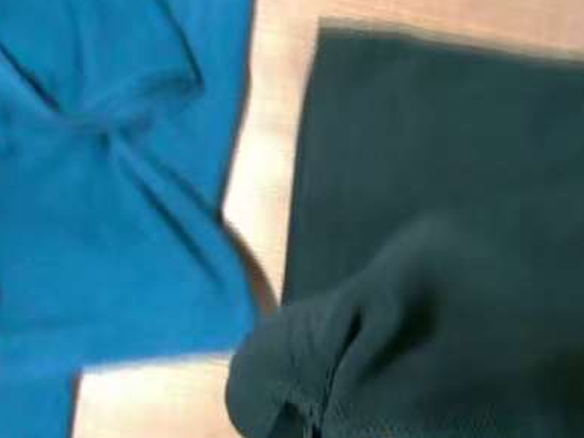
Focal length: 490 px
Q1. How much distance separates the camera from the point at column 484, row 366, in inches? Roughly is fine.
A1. Estimated at 11 in.

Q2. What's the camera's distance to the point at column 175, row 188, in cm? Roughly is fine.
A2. Around 28 cm.

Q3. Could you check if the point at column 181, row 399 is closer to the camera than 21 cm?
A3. no

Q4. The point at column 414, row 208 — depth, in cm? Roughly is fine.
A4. It's 29 cm away.

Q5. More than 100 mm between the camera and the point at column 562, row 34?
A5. yes

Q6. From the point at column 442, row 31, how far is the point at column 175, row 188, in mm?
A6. Just about 191 mm.

